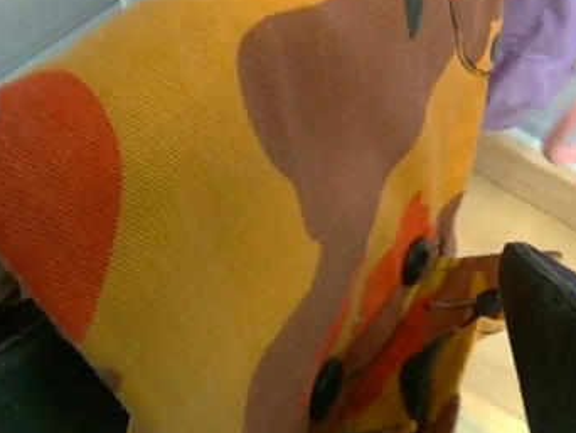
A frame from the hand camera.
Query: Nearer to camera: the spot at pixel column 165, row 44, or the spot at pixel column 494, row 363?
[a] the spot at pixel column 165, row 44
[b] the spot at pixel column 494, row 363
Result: [a] the spot at pixel column 165, row 44
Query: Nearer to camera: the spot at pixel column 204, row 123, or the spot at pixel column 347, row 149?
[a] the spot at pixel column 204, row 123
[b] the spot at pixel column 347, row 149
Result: [a] the spot at pixel column 204, row 123
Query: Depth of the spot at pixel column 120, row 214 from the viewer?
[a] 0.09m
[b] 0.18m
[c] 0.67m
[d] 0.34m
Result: [a] 0.09m
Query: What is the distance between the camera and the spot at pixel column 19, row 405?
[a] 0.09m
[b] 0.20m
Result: [a] 0.09m
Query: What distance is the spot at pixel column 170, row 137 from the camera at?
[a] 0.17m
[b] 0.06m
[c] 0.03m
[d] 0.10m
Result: [d] 0.10m
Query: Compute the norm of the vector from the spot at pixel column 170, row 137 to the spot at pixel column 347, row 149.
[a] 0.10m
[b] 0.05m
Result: [b] 0.05m
